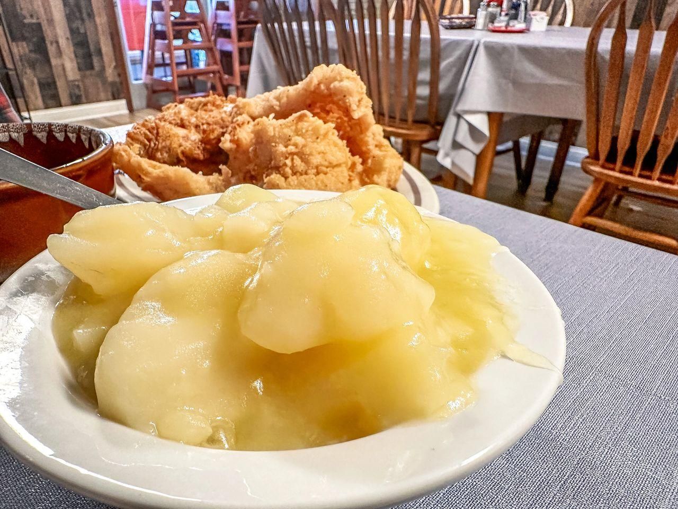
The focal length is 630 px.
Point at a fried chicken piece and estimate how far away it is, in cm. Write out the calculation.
Position in the image: (336, 111)
Edge pixels: (236, 98), (401, 158)
Apparent span = √((401 - 236)² + (158 - 98)²) = 176 px
Physical span ≈ 12.9 cm
Depth = focal length · physical span / apparent span = 630 · 12.9 / 176 = 46.2 cm
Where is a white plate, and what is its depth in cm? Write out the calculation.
Position in the image: (404, 186)
Edge pixels: (116, 172), (436, 194)
Apparent span = √((436 - 116)² + (194 - 172)²) = 321 px
Physical span ≈ 23.6 cm
Depth = focal length · physical span / apparent span = 630 · 23.6 / 321 = 46.3 cm
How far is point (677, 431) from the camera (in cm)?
31.4
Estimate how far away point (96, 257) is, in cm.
26.1
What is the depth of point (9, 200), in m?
0.325
